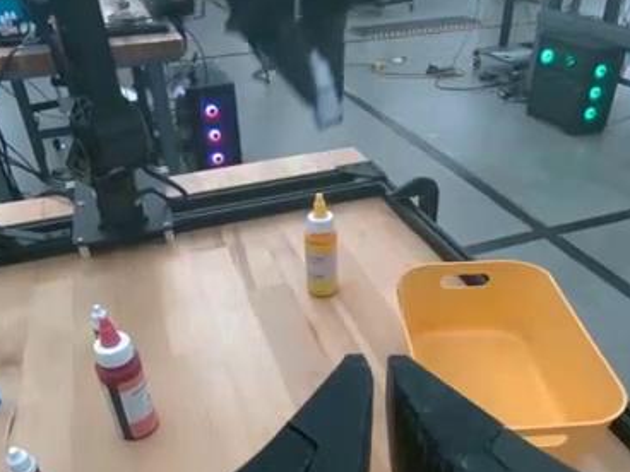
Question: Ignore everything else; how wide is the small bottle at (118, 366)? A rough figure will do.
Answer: 0.03 m

